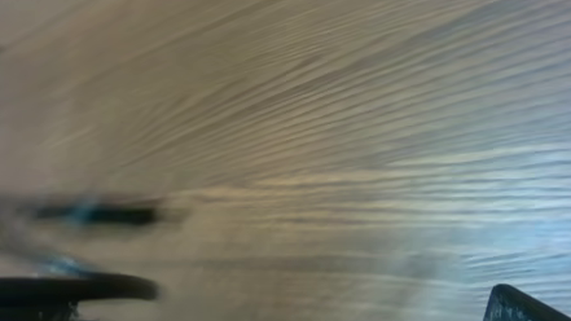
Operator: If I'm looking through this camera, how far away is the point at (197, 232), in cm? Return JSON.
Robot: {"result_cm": 43.5}
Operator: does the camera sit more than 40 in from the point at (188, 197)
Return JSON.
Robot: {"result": false}
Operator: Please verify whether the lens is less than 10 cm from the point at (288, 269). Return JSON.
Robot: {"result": false}
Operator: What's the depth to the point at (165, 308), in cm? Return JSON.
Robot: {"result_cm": 43.3}
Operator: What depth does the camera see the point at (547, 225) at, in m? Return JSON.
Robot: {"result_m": 0.269}
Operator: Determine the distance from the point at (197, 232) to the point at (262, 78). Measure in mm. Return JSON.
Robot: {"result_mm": 174}
